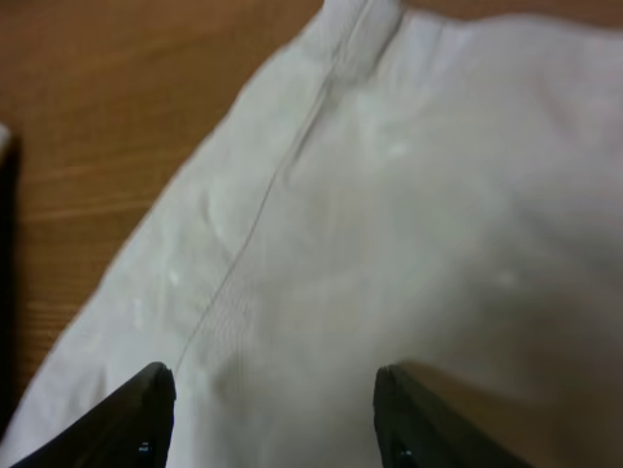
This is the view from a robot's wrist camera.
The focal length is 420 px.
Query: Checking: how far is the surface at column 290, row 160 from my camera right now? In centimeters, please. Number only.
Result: 15.7
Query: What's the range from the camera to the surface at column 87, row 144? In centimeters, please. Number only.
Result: 19.6
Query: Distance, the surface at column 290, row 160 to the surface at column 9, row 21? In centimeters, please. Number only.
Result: 24.4
